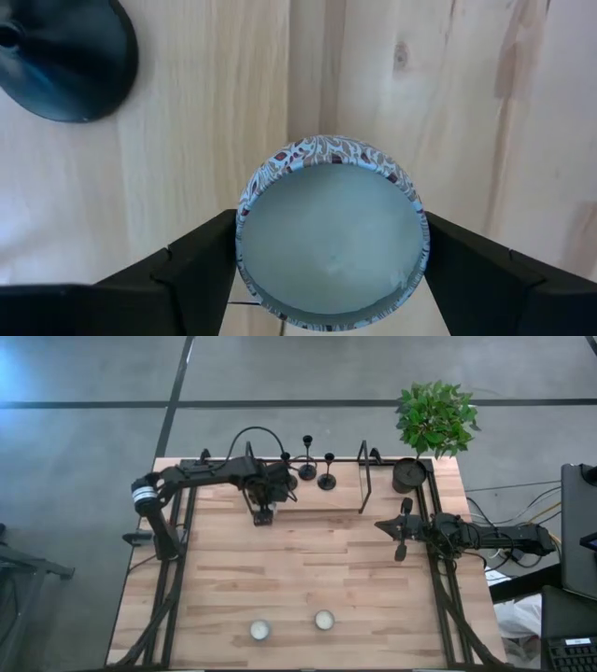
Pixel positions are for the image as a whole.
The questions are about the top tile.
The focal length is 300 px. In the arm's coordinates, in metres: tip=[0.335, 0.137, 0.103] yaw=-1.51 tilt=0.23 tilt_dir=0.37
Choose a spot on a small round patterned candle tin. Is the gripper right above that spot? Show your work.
Small round patterned candle tin: pixel (328, 237)
Where the gripper would land: (329, 223)
Gap right in the image ≈ -0.001 m
Gap up in the image ≈ 0.003 m
Image right, in the arm's axes = (cos(yaw), sin(yaw)) = (cos(-1.51), sin(-1.51)) = (0.061, -0.998)
Image up, in the arm's axes = (-sin(yaw), cos(yaw)) = (0.998, 0.061)
Move = gap right × image right + gap up × image up = -0.001 × (0.061, -0.998) + 0.003 × (0.998, 0.061) = (0.003, 0.001) m
Target = tip + move = (0.335, 0.137) + (0.003, 0.001) = (0.338, 0.138) m
Length of the move = √(0.003² + 0.001²) = 0.003 m
Lined up (within 0.02 m)? 0.003 < 0.02, so yes
